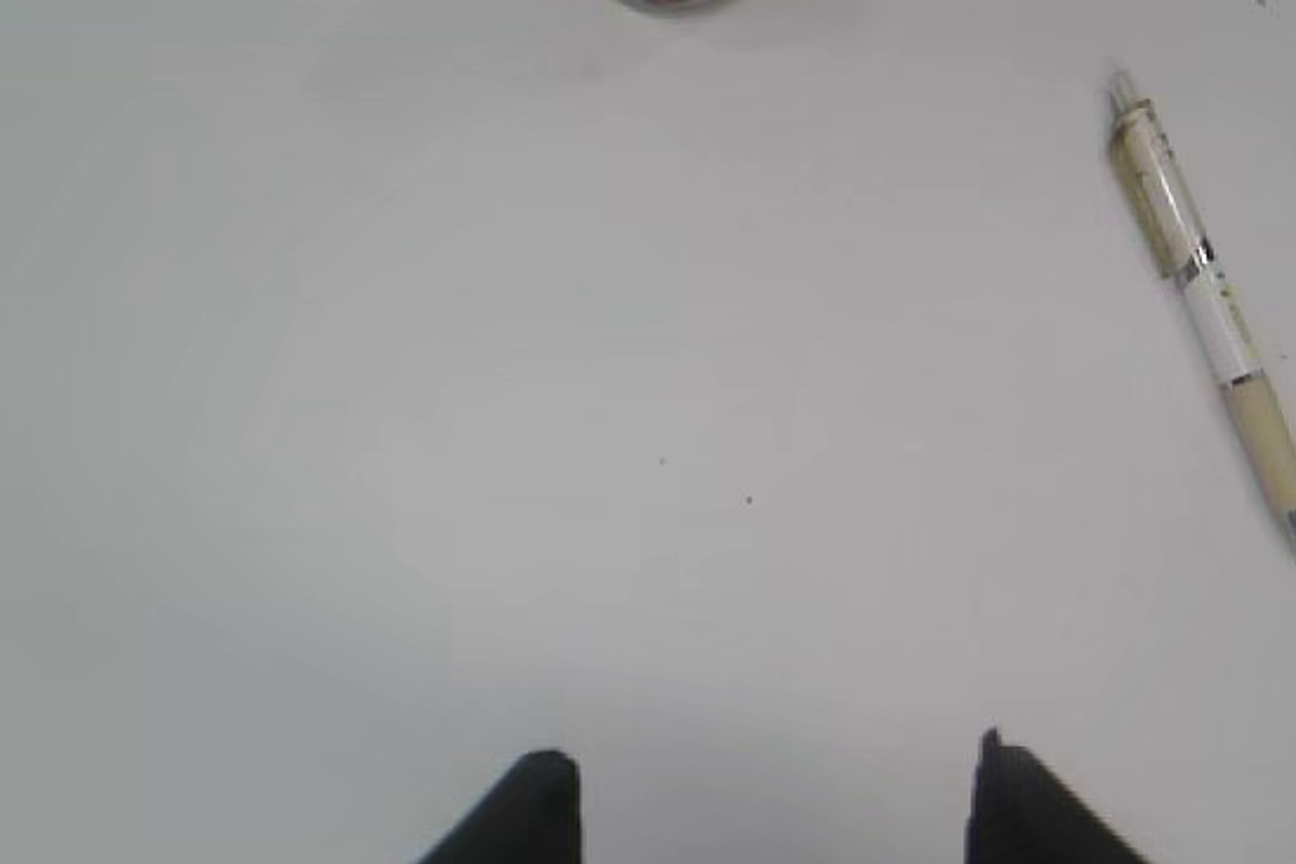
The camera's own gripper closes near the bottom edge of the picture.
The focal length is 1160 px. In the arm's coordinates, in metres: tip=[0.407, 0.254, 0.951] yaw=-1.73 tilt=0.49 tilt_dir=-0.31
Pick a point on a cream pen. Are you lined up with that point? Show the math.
Cream pen: at (1209, 307)
Going straight down, the gripper lands at: (708, 728)
Gap right in the image ≈ 0.136 m
Gap up in the image ≈ 0.117 m
Image right, in the arm's axes = (cos(yaw), sin(yaw)) = (cos(-1.73), sin(-1.73)) = (-0.159, -0.987)
Image up, in the arm's axes = (-sin(yaw), cos(yaw)) = (0.987, -0.159)
Move = gap right × image right + gap up × image up = 0.136 × (-0.159, -0.987) + 0.117 × (0.987, -0.159) = (0.094, -0.153) m
Target = tip + move = (0.407, 0.254) + (0.094, -0.153) = (0.501, 0.101) m
Length of the move = √(0.094² + (-0.153)²) = 0.180 m
Lined up (within 0.02 m)? 0.180 ≥ 0.02, so no
